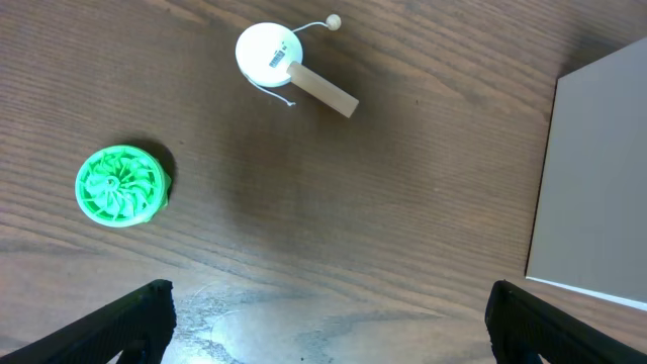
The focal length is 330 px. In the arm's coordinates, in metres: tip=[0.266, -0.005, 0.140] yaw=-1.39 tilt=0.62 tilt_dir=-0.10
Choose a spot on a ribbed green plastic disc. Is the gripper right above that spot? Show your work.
Ribbed green plastic disc: at (122, 178)
Going straight down, the gripper lands at: (284, 256)
Offset right in the picture ≈ -0.104 m
Offset up in the picture ≈ 0.050 m
Picture right, in the arm's axes = (cos(yaw), sin(yaw)) = (cos(-1.39), sin(-1.39)) = (0.180, -0.984)
Picture up, in the arm's axes = (-sin(yaw), cos(yaw)) = (0.984, 0.180)
Move = offset right · picture right + offset up · picture up = -0.104 · (0.180, -0.984) + 0.050 · (0.984, 0.180) = (0.030, 0.111) m
Goal = tip + move = (0.266, -0.005) + (0.030, 0.111) = (0.296, 0.106) m
Length of the move = √(0.030² + 0.111²) = 0.115 m
Lined up (within 0.02 m)? 0.115 ≥ 0.02, so no
